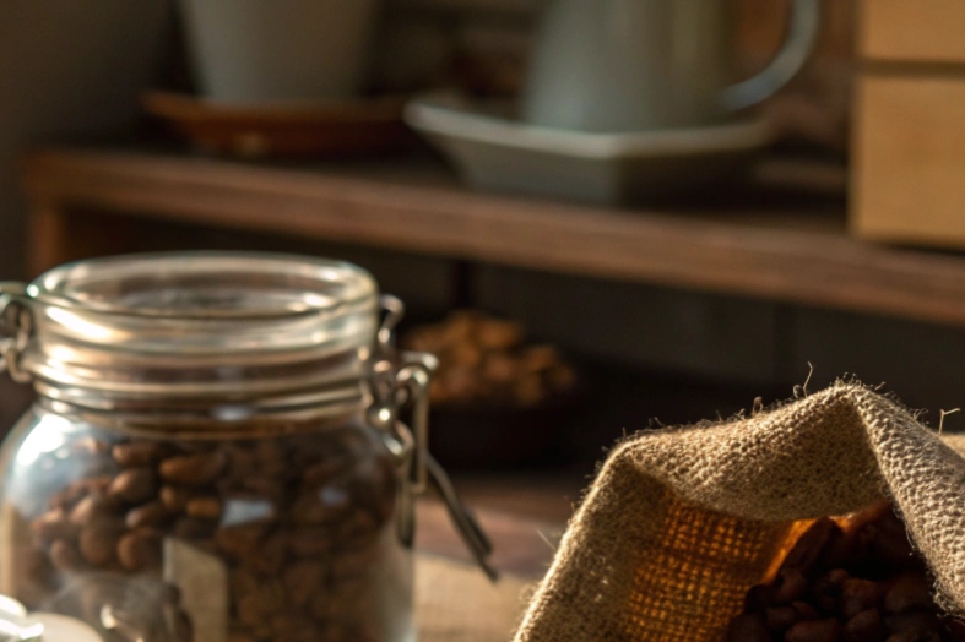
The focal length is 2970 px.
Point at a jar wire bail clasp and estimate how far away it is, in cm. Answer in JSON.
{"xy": [412, 435], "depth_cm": 69.7}
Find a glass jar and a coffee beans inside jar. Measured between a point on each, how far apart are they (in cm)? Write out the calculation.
Glass jar: pixel (217, 482), depth ~ 65.3 cm
Coffee beans inside jar: pixel (228, 565), depth ~ 65.3 cm
Offset across the image ~ 1.8 cm
Depth offset = 65.3 - 65.3 = 0.0 cm
Distance = sqrt(offset across the image**2 + depth offset**2) = sqrt(1.8**2 + 0.0**2) = 1.8 cm
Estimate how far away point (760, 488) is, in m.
0.568
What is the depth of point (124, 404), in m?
0.660
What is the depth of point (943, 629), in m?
0.567
